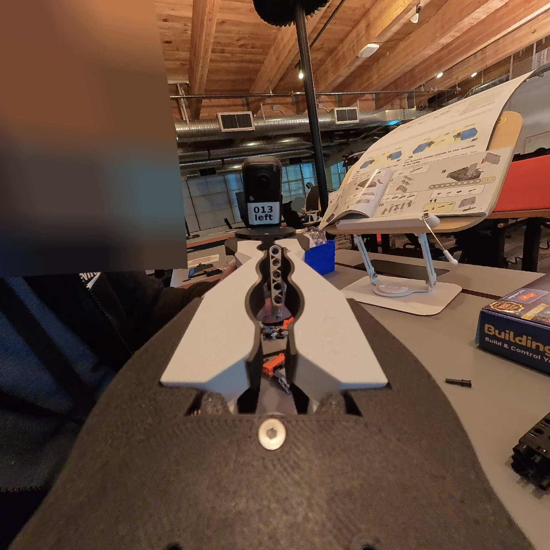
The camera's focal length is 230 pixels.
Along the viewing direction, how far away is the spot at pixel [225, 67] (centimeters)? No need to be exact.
390 centimeters

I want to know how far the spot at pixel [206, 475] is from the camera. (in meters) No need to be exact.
0.04 meters

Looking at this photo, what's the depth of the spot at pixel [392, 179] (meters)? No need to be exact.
0.49 meters

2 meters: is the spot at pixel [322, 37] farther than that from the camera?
Yes

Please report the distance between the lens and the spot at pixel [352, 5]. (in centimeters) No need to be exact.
321 centimeters

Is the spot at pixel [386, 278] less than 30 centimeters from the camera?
No

